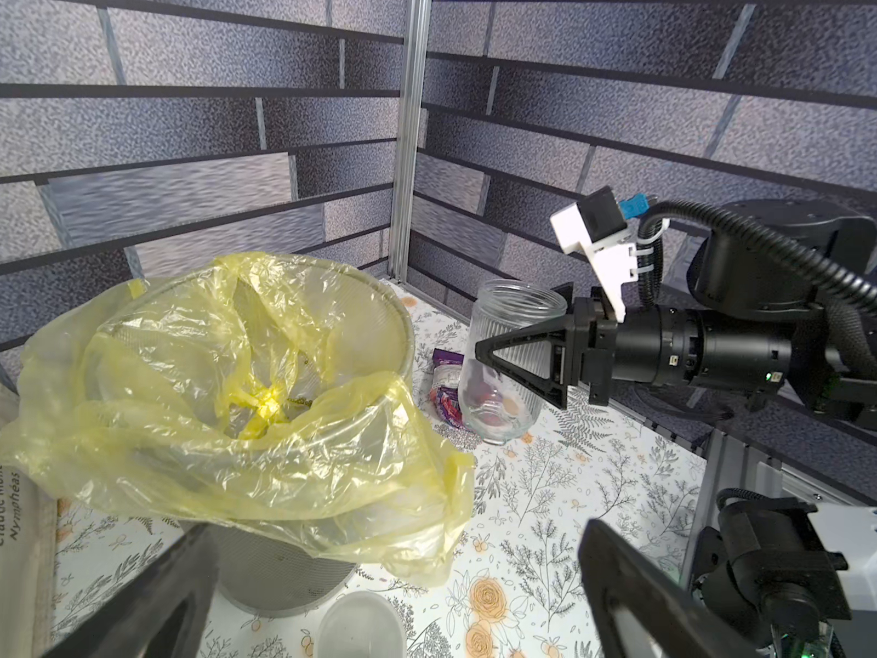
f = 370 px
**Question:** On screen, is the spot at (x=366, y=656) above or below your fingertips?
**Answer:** Below

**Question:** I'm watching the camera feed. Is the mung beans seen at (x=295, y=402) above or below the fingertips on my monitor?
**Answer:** Above

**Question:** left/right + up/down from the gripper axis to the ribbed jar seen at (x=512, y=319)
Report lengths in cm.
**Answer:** Right 10.3 centimeters and down 5.2 centimeters

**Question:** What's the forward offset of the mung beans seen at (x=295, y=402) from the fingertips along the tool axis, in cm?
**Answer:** 26.5 centimeters

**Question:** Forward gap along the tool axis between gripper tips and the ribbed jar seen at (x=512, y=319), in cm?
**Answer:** 22.7 centimeters

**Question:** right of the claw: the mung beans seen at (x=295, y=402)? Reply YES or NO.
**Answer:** NO

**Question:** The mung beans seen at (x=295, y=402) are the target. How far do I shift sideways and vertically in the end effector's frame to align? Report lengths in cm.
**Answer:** Left 10.7 centimeters and down 16.4 centimeters

